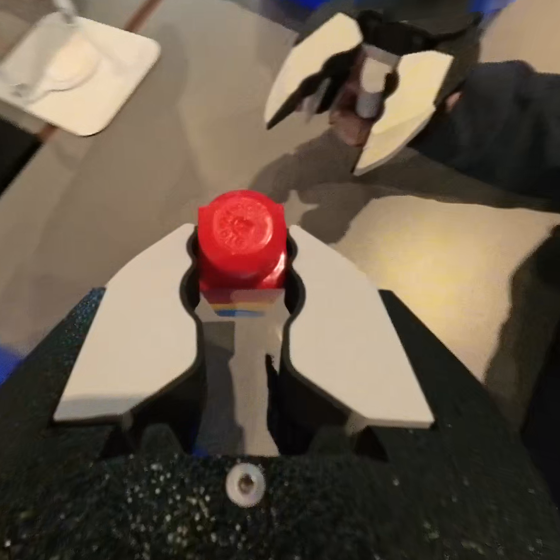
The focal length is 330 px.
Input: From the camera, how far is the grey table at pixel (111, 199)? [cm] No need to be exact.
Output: ~36 cm
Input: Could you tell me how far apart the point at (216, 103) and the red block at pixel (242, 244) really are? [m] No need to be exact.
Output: ~0.37 m
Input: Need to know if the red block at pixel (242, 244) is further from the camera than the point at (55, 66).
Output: No
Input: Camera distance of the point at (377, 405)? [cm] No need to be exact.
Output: ~7 cm
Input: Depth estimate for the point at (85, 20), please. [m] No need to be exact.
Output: ~0.43 m
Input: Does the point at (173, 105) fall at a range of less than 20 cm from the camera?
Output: No
